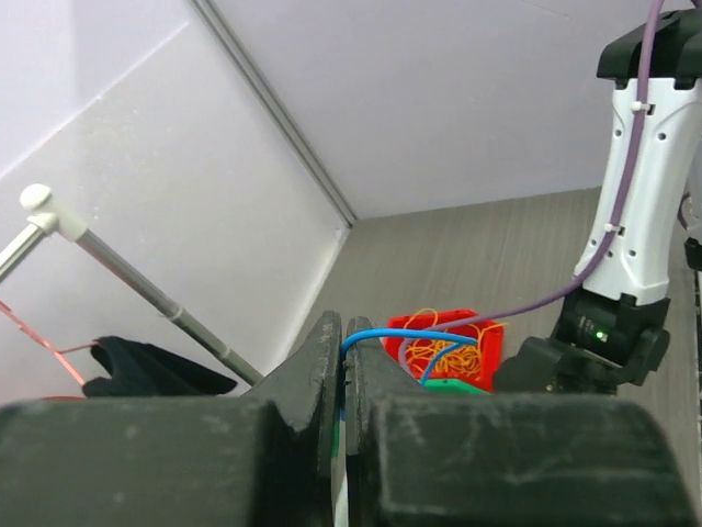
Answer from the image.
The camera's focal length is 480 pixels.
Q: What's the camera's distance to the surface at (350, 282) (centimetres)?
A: The depth of the surface at (350, 282) is 105.1 cm.
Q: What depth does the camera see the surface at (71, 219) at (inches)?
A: The surface at (71, 219) sits 19.2 in from the camera.
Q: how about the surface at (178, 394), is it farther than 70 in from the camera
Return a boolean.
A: false
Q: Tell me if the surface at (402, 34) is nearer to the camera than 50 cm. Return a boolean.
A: false
